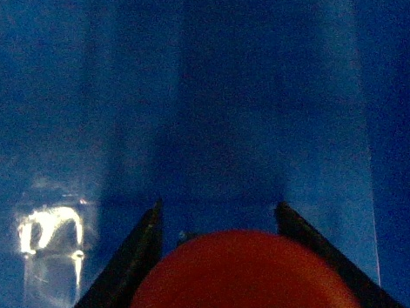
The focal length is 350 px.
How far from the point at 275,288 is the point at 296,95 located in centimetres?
15.6

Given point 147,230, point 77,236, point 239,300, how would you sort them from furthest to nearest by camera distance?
point 77,236
point 147,230
point 239,300

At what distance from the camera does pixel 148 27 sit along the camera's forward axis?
198 millimetres

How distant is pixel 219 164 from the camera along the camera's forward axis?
187 mm

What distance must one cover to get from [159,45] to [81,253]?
4.73 inches

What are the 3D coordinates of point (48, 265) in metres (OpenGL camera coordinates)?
(-0.076, -0.054, -0.168)

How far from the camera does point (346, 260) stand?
0.241 feet

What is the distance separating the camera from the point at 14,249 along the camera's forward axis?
0.549 feet

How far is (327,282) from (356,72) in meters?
0.170

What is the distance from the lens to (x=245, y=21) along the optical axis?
0.208 metres

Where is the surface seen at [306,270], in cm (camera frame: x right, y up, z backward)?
(2.2, -2.6, -7.9)

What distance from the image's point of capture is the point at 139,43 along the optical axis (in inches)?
7.76

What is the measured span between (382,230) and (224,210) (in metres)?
0.084

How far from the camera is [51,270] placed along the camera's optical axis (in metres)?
0.168

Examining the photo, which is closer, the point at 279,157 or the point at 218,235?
the point at 218,235

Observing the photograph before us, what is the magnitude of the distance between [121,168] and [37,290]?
0.070 meters

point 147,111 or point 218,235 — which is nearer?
point 218,235

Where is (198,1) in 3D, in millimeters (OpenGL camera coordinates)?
(-4, 90, -204)

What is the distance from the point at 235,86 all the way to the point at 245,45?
0.087 ft

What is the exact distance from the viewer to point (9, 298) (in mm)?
163

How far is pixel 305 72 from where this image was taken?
0.672 ft

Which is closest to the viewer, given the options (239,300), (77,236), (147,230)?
(239,300)

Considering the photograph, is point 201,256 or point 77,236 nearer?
point 201,256
